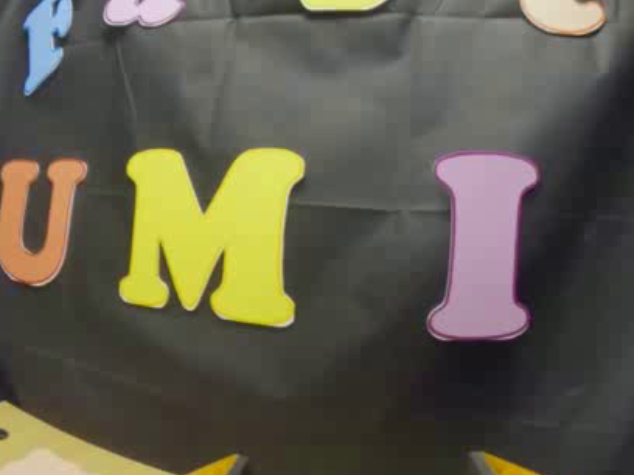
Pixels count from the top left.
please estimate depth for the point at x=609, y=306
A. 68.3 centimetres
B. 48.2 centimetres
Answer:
A
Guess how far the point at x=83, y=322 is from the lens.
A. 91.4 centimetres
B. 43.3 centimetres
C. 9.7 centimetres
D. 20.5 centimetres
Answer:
A
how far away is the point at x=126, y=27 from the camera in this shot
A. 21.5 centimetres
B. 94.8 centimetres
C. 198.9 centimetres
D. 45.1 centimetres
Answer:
B
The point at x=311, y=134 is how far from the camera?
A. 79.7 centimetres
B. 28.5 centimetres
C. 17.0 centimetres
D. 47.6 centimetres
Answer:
A
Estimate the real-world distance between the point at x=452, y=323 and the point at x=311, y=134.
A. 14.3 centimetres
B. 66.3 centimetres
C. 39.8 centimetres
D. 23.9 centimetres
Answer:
C
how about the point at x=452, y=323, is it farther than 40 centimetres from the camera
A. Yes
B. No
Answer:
A
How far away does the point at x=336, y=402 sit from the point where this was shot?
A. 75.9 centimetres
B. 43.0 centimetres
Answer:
A
